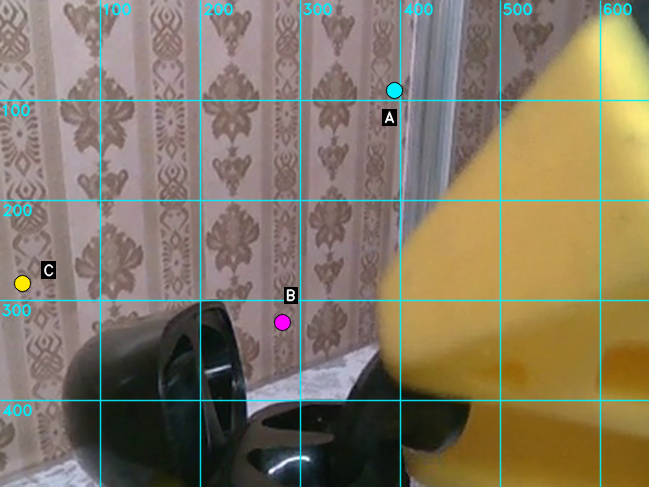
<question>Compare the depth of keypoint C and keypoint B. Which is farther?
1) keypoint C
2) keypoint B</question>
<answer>2</answer>
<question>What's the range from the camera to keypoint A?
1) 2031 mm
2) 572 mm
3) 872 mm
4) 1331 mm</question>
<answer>3</answer>
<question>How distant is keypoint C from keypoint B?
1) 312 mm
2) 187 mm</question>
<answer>1</answer>
